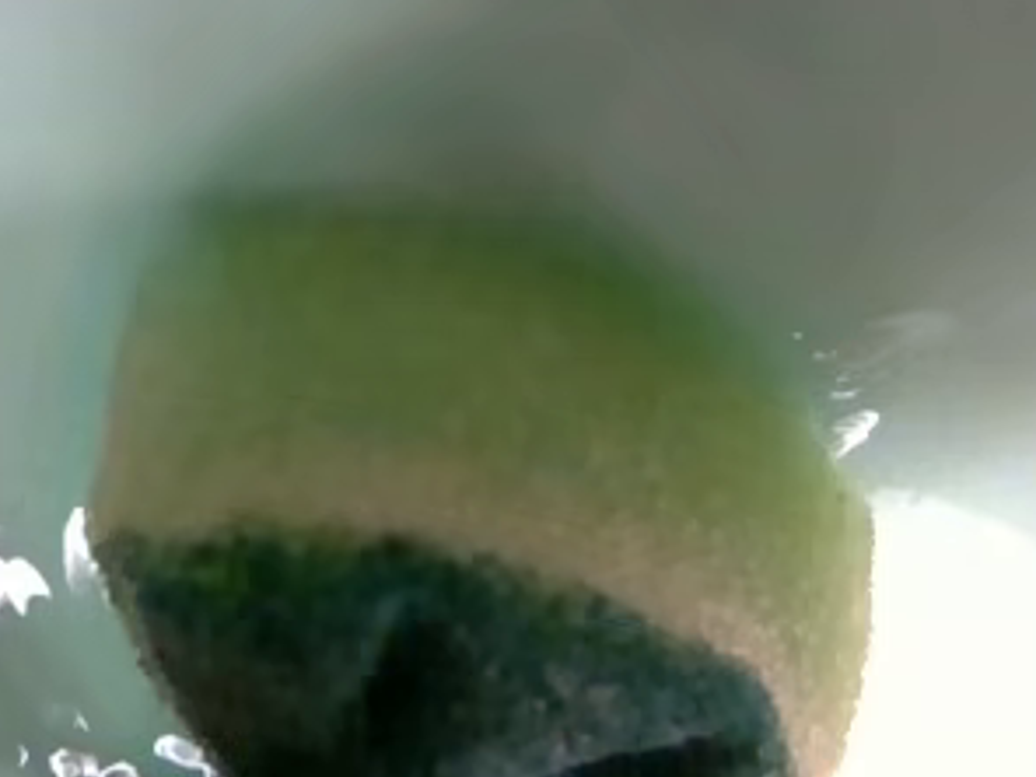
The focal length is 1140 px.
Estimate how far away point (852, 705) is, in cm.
10.5
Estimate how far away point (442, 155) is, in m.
0.080
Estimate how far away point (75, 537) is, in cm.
9.1
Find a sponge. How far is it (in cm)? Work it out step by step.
Position in the image: (488, 512)
Edge pixels: (121, 605), (836, 465)
Apparent size = √((836 − 121)² + (605 − 465)²) = 729 px
True size ≈ 6.0 cm
Depth = focal length × true size / apparent size = 1140 × 6.0 / 729 = 9.4 cm
